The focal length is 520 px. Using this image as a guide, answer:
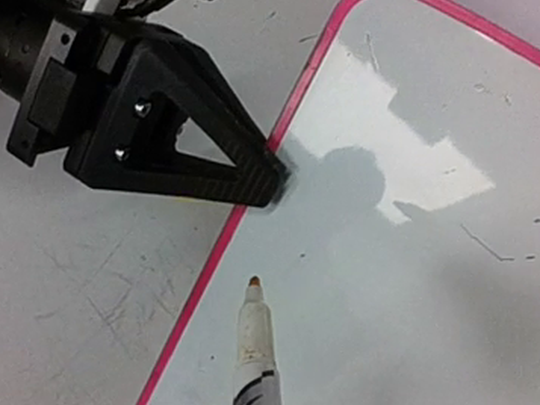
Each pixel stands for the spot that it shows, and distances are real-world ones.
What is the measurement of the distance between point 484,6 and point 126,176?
0.602 metres

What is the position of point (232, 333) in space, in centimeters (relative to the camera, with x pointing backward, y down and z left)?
(-24.0, 6.2, 1.8)

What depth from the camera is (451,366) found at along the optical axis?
0.192m

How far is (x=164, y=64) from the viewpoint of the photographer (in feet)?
0.619

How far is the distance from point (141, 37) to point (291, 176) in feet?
0.272

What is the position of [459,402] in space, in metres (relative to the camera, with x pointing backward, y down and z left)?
(-0.191, 0.081, -0.077)

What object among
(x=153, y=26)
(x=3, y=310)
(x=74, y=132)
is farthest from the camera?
(x=3, y=310)

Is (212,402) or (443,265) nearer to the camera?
(443,265)

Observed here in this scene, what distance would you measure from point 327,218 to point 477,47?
90mm

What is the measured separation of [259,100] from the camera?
52.1cm

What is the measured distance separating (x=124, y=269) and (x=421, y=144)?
0.277 metres

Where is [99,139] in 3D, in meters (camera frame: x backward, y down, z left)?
(-0.201, -0.025, 0.069)

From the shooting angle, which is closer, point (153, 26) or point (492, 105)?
point (492, 105)

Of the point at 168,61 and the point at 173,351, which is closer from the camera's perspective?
the point at 168,61

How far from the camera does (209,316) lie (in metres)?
0.245

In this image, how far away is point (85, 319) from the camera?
1.206 ft

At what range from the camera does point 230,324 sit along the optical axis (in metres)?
0.241

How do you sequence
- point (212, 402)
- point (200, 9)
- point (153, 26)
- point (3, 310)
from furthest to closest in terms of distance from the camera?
point (200, 9), point (3, 310), point (212, 402), point (153, 26)

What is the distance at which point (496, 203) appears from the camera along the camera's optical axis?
0.591 feet

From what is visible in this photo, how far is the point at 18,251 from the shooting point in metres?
0.396

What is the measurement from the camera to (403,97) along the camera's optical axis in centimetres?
19.2

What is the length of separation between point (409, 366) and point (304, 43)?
0.462m

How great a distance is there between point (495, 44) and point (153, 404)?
246 millimetres
